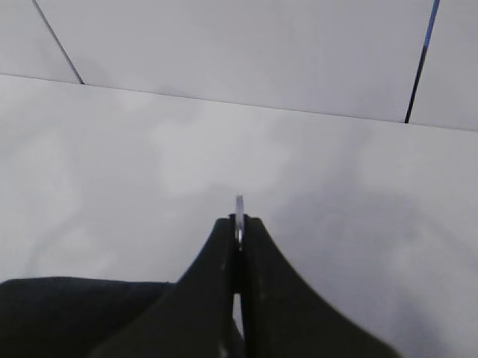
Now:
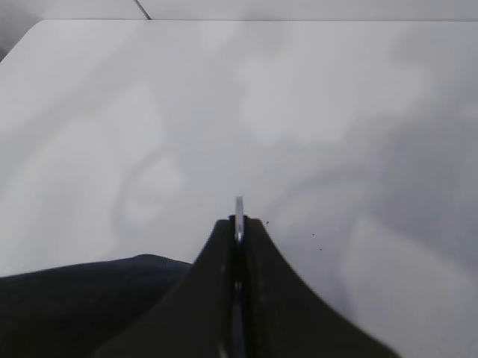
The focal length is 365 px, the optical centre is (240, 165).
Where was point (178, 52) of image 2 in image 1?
[113, 117]
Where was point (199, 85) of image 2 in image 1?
[139, 151]
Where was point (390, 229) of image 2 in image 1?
[341, 294]
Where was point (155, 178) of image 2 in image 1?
[89, 248]
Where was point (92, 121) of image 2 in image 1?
[5, 182]
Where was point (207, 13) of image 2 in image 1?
[145, 83]
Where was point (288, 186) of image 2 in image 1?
hidden
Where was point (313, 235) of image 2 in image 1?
hidden
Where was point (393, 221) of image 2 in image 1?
[342, 287]
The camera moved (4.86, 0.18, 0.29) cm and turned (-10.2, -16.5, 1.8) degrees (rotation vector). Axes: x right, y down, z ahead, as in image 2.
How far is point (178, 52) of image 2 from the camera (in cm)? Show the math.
In image 1: (113, 117)
Lens distortion: small
Without the rotation = (113, 117) rotated by (10.2, 16.5, -1.8) degrees = (218, 55)
Parallax in x = 218 - 178 = 40 px
Pixels from centre = 218 - 240 = -22 px
Depth = (focal length × move right - pixels from centre × move ahead) / parallax = (365 × 4.86 - (-22) × 0.29) / 40 = (1773.9 - (-6.38)) / 40 = 1780.28 / 40 = 44.5 cm
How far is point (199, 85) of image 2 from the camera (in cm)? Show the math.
In image 1: (139, 151)
Lens distortion: small
Without the rotation = (139, 151) rotated by (10.2, 16.5, -1.8) degrees = (244, 88)
Parallax in x = 244 - 199 = 45 px
Pixels from centre = 244 - 240 = 4 px
Depth = (focal length × move right - pixels from centre × move ahead) / parallax = (365 × 4.86 - 4 × 0.29) / 45 = (1773.9 - 1.16) / 45 = 1772.74 / 45 = 39.4 cm
